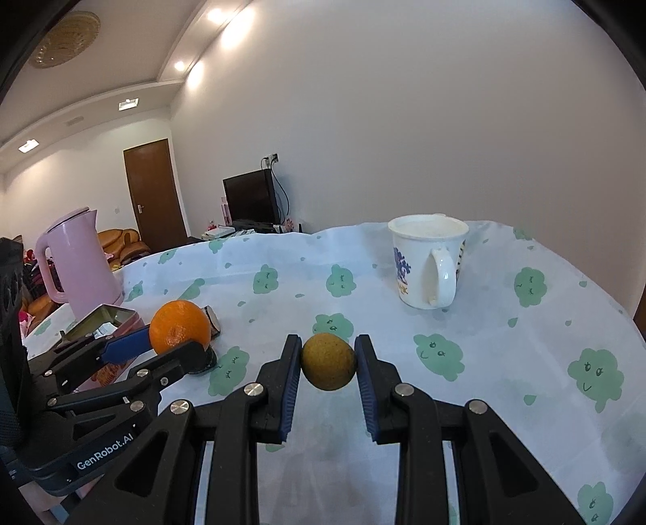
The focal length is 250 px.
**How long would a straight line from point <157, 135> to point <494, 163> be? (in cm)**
478.6 cm

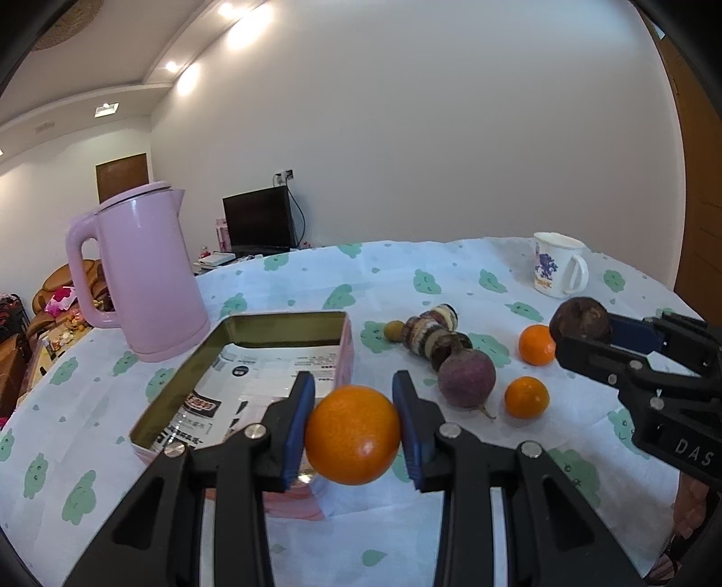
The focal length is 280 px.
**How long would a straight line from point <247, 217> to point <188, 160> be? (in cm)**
143.3 cm

